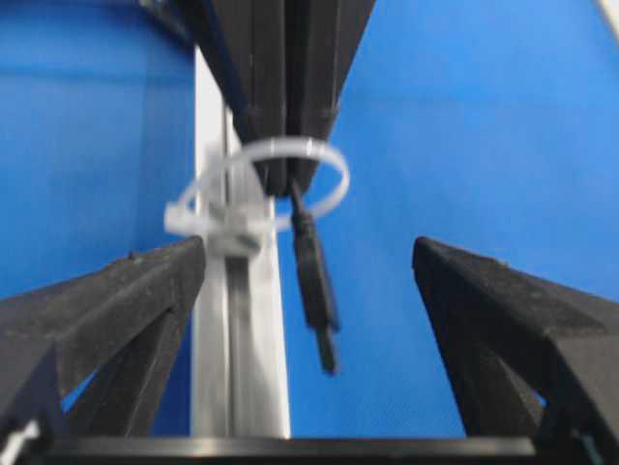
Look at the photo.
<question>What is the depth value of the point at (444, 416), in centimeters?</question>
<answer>Somewhere near 22.3cm.</answer>
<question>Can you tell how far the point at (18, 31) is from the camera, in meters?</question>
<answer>Somewhere near 0.287m.</answer>
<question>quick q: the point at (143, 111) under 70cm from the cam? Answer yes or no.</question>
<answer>yes</answer>
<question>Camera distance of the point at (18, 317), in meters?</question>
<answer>0.086m, roughly.</answer>
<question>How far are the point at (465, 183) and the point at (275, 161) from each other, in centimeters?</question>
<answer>Just about 14.2cm.</answer>
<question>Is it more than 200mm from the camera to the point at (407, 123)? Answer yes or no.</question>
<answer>yes</answer>
